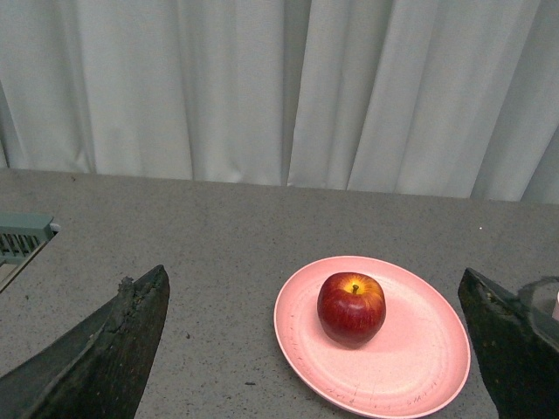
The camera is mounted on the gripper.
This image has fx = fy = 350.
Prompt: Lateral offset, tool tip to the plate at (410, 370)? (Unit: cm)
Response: It comes to 13.7 cm to the right.

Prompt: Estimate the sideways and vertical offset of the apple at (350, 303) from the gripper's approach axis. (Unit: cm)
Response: Go 6.7 cm to the right and 20.3 cm down.

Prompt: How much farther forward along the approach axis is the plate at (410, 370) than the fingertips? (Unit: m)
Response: 0.168 m.

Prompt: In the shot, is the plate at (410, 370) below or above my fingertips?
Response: The plate at (410, 370) appears below the fingertips in the shot.

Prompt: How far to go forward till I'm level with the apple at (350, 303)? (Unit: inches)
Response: 7.8 in forward.

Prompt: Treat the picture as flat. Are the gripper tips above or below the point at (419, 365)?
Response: The gripper tips appear above the point at (419, 365) in the picture.

